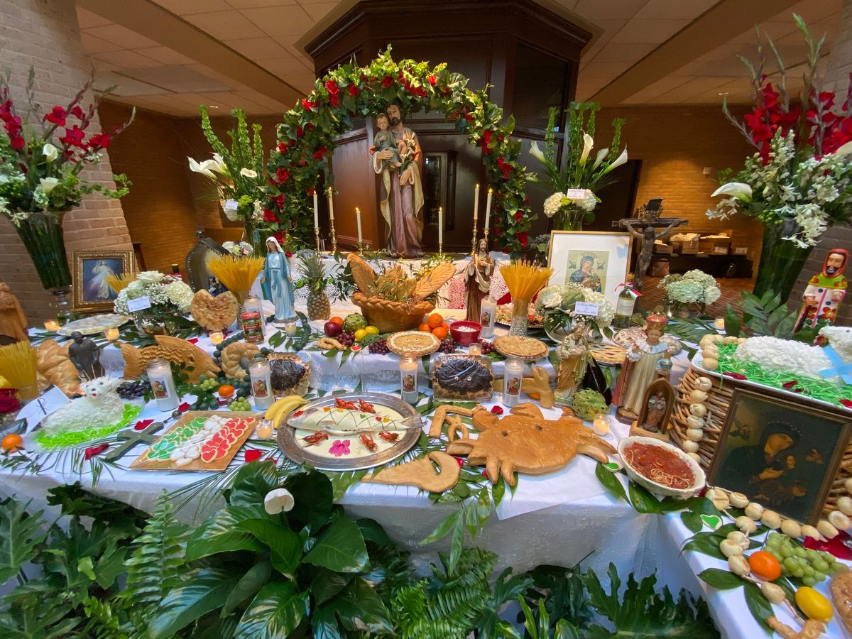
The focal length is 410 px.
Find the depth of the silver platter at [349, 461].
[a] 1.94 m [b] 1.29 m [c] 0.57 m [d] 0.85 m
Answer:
b
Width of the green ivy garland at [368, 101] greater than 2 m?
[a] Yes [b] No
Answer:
b
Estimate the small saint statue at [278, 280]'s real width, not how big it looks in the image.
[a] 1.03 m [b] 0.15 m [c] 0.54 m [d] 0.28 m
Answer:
b
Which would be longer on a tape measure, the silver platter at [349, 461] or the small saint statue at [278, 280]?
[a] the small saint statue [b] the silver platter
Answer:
b
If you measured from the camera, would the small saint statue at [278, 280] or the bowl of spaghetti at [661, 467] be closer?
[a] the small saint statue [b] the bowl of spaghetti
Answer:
b
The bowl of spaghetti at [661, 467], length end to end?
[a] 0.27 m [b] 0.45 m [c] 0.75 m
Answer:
a
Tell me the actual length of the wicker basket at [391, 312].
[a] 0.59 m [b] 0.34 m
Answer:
b
